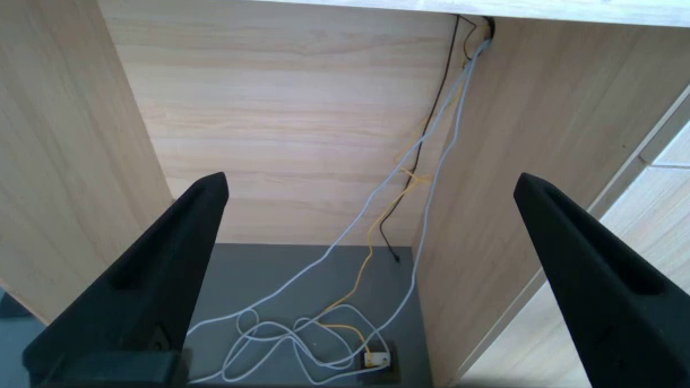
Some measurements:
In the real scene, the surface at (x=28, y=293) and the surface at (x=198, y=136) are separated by 49.3 cm, point to point.
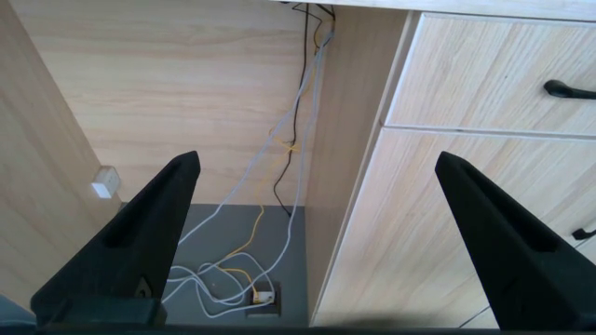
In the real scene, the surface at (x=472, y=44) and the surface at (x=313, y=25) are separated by 59.6 cm, point to point.
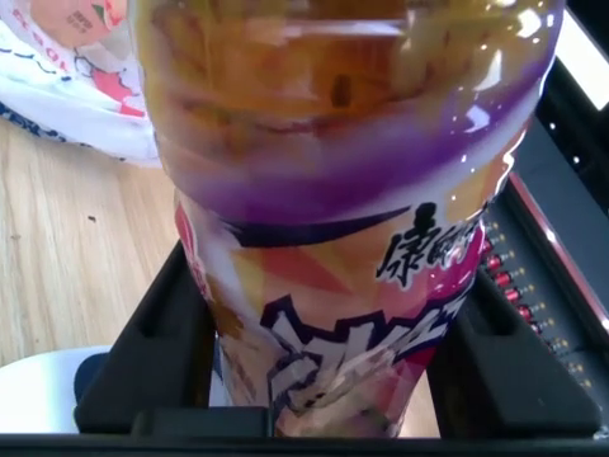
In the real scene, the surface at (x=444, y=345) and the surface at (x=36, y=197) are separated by 24.4 cm, point to point.
